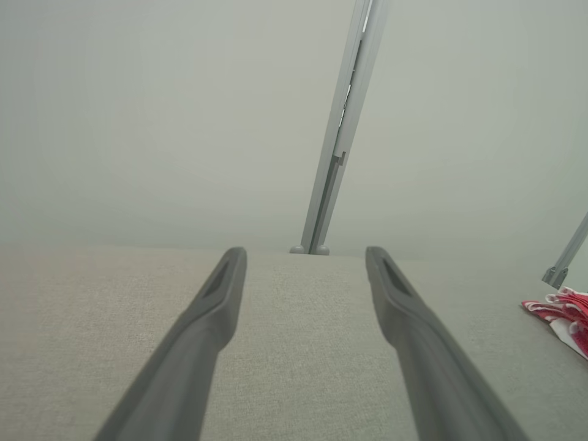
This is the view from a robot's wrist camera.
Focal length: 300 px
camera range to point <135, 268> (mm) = 366
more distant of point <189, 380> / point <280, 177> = point <280, 177>
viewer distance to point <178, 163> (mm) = 648
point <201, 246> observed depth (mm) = 726
